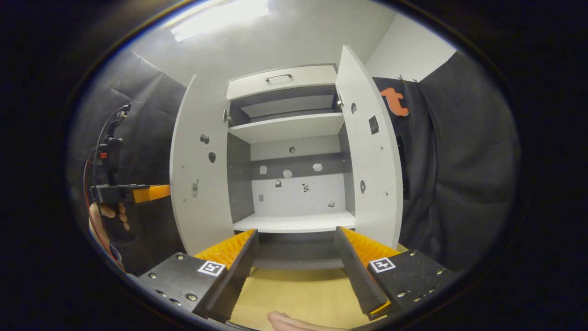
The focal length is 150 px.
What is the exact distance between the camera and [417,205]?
74.8 centimetres

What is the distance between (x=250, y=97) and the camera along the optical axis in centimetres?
61.0

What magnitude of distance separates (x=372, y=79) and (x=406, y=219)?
103.5cm

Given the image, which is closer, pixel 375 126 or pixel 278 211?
pixel 375 126

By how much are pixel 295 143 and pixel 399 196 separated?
0.72m

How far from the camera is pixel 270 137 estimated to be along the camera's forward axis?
0.80 m

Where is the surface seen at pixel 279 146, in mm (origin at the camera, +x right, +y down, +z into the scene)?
(-96, -152, 877)

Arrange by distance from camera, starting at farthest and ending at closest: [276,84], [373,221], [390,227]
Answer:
[276,84], [373,221], [390,227]

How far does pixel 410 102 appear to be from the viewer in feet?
2.61

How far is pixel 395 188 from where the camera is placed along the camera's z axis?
0.715 ft

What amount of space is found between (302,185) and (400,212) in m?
0.67

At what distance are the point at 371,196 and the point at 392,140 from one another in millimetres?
187

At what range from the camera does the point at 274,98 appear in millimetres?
650

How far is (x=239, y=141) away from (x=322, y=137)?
1.593 ft

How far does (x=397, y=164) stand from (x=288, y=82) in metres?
0.60

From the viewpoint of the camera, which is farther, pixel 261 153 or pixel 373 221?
pixel 261 153

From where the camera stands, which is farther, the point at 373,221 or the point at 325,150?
the point at 325,150

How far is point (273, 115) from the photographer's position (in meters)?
0.85

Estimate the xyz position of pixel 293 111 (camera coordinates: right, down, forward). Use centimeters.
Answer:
(-1.0, -39.4, 83.5)

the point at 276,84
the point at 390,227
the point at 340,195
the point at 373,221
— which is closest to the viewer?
the point at 390,227

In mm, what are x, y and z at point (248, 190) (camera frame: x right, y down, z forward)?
(-268, 138, 817)

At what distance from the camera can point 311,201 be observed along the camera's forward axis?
84.7 cm

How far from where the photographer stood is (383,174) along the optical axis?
0.27 m
